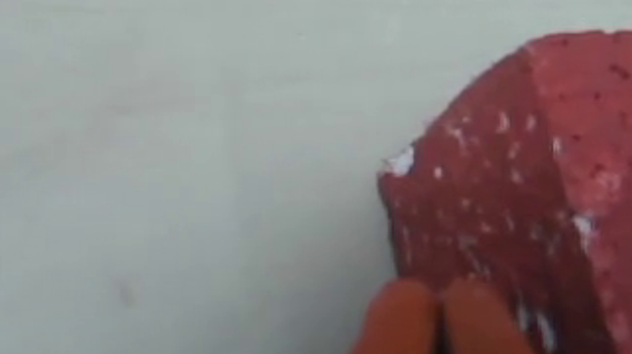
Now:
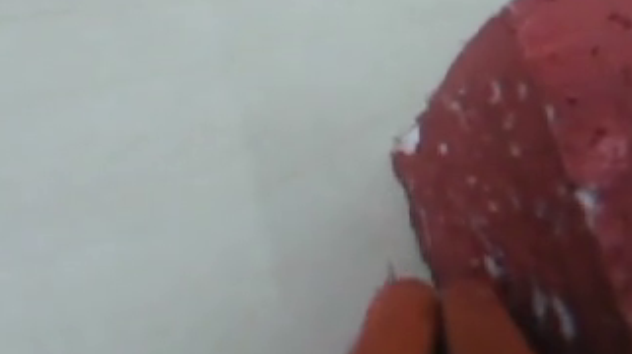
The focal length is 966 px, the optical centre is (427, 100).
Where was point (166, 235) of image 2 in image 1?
hidden
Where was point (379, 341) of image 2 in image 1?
on the gripper
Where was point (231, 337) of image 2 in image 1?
hidden
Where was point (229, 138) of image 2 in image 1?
hidden
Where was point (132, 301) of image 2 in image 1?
hidden
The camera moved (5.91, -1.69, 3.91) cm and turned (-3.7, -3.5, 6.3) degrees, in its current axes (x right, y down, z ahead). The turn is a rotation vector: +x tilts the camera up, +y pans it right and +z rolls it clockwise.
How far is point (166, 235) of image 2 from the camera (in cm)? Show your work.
Match in image 1: hidden, so can't triangulate
Depth by eye: about 13.1 cm
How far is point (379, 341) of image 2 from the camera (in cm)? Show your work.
Match in image 1: it moves with the camera, so can't triangulate
Depth by eye: about 9.8 cm
